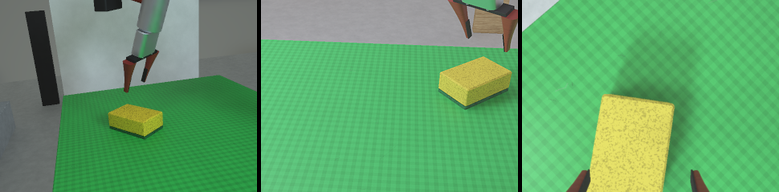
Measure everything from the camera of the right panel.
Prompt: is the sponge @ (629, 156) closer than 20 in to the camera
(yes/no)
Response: Yes

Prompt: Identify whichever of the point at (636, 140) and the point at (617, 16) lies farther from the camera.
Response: The point at (617, 16)

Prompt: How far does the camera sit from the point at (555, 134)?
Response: About 9.6 in

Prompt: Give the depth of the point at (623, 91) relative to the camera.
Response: About 9.6 in

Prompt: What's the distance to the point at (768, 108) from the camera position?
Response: About 9.7 in

